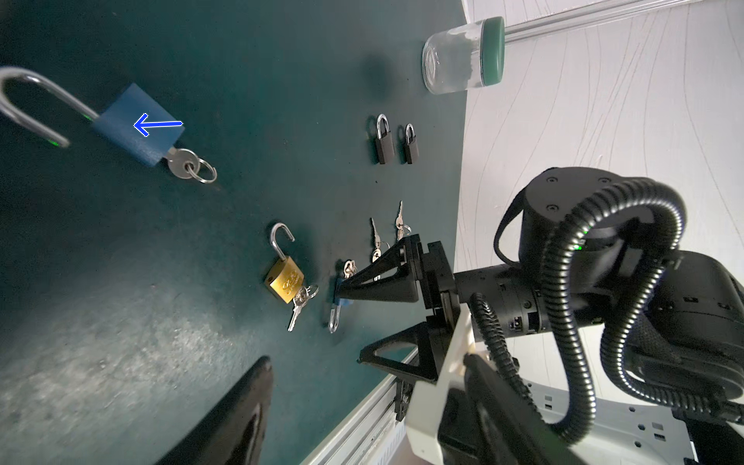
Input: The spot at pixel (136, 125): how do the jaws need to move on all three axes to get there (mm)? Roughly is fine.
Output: To get to the spot at pixel (136, 125): 98 millimetres left, 72 millimetres up and 58 millimetres forward.
